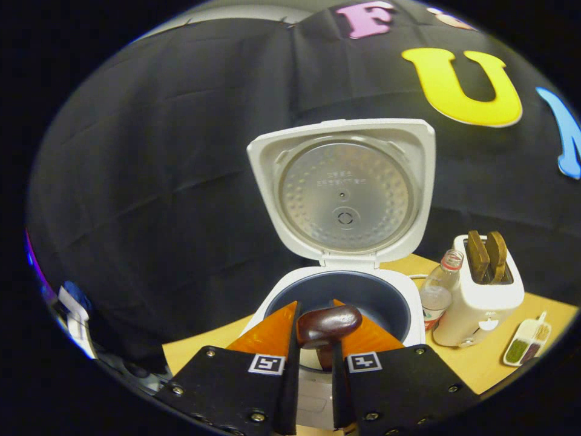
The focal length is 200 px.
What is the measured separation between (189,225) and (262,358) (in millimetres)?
908

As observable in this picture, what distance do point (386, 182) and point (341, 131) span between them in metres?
0.090

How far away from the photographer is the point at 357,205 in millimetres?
249

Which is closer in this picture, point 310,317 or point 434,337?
point 310,317

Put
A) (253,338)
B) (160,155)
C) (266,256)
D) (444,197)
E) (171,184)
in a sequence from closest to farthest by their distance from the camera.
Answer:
(253,338), (444,197), (160,155), (171,184), (266,256)

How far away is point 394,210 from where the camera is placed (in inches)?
9.08

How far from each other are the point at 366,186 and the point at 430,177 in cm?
8.3

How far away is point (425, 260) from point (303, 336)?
2.084ft

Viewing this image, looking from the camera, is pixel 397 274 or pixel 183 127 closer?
pixel 397 274

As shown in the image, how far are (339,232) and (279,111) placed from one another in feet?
2.567

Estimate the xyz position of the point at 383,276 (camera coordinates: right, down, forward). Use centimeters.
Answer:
(14.7, 10.7, 27.4)

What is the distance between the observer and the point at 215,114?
734mm

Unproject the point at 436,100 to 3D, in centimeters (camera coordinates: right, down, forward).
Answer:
(36.3, -35.5, 30.4)

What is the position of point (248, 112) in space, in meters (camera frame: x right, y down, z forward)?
(-0.215, -0.560, 0.784)

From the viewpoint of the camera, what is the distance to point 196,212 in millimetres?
865

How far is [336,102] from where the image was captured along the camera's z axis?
585mm

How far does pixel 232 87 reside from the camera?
683 mm

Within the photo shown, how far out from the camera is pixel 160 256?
75.9 cm

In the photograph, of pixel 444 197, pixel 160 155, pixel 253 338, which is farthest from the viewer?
pixel 160 155

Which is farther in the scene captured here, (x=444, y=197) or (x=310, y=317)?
(x=444, y=197)

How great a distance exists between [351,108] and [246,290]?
113.2 cm

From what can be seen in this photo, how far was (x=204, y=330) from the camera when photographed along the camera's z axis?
30.97 inches

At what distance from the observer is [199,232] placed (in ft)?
2.868
